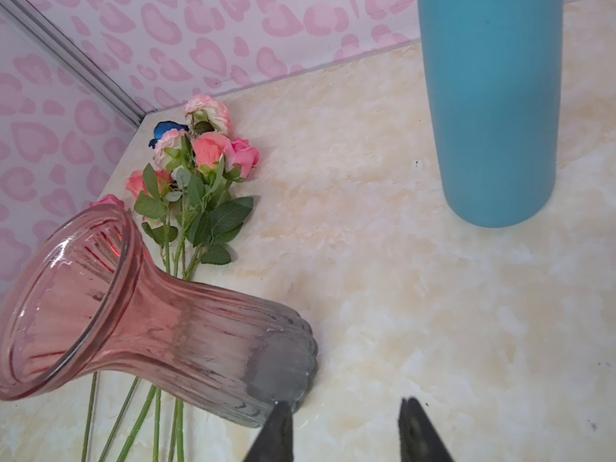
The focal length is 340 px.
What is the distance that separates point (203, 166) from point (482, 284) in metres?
0.407

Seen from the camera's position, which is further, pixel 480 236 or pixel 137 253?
pixel 480 236

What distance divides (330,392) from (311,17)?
513 mm

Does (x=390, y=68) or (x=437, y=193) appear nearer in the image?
(x=437, y=193)

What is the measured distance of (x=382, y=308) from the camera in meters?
0.324

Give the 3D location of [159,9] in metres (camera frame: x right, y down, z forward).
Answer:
(-0.253, -0.360, 0.610)

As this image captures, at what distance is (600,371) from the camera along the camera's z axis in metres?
0.221

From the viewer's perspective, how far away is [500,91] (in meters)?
0.189

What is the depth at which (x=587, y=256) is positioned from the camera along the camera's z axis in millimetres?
256

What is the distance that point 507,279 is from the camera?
279mm

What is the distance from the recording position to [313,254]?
39.6 centimetres

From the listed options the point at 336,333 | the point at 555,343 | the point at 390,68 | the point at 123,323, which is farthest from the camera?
the point at 390,68

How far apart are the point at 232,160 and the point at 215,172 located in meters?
0.038

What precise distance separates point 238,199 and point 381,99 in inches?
9.45

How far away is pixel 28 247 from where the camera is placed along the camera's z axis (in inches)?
27.84

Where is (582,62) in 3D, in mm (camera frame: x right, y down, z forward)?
(301, -173, 336)

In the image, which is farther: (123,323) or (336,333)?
(336,333)

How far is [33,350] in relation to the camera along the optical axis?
20.0cm

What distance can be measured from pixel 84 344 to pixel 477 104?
0.791ft

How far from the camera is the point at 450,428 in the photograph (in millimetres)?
253

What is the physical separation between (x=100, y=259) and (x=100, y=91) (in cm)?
71.9

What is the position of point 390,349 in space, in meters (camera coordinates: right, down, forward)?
(0.076, 0.101, 0.303)

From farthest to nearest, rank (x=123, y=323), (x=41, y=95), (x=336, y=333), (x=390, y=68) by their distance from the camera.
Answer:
(x=41, y=95)
(x=390, y=68)
(x=336, y=333)
(x=123, y=323)
